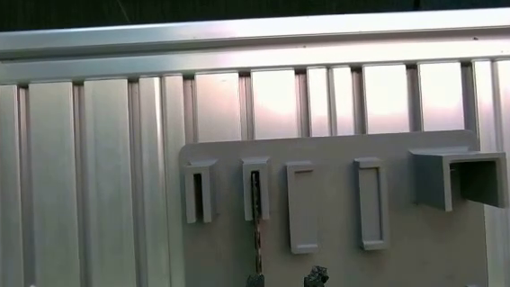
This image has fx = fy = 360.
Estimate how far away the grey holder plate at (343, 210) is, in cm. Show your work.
True span ≈ 20.8 cm
Edges: (185, 251), (484, 237)
Apparent span = sqrt((484 - 185)^2 + (251 - 237)^2) = 299 px
Depth = focal length * true span / apparent span = 360 * 20.8 / 299 = 25.0 cm
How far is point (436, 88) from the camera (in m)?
0.253
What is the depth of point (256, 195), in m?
0.225
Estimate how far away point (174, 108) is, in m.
0.251
